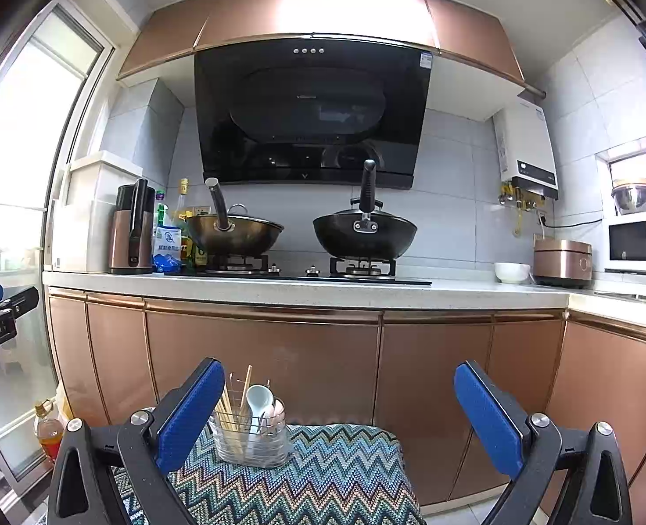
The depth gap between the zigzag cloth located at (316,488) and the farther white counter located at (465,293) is 8.0 inches.
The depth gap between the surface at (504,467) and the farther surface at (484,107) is 37.4 inches.
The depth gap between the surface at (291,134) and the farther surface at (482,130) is 11.9 inches.
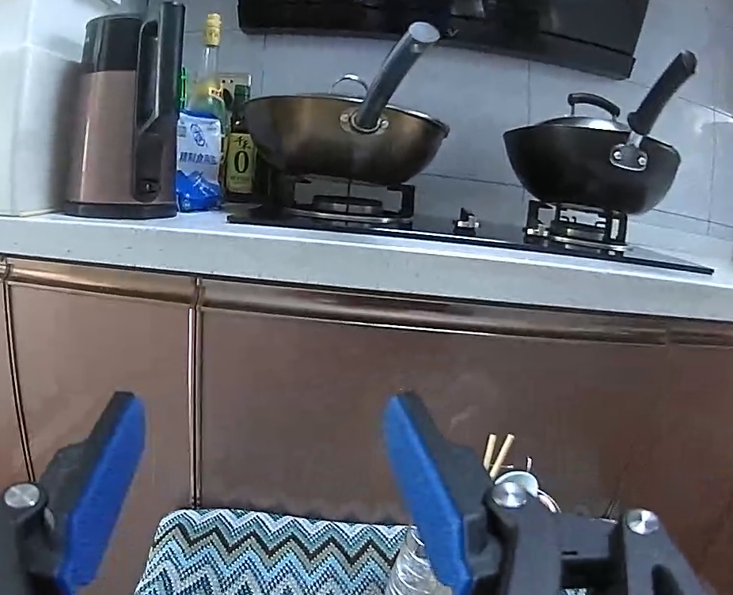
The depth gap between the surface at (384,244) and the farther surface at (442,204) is 22.2 inches.
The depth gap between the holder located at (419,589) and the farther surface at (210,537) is 3.7 inches.
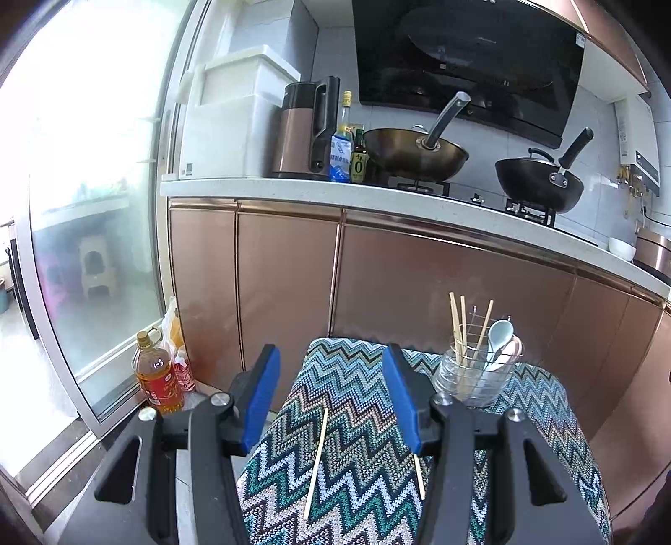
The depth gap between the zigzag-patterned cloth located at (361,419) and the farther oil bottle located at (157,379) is 11.8 inches.
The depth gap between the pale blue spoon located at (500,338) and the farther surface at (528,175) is 5.3 inches.
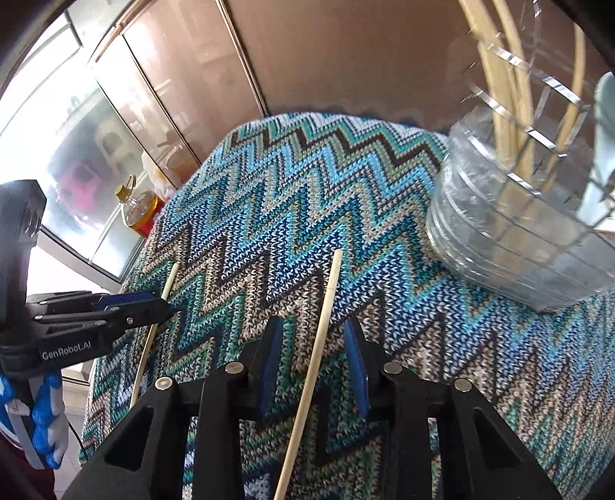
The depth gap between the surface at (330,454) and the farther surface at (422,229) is 2.0 inches.
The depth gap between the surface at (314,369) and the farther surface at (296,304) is 0.9 inches.
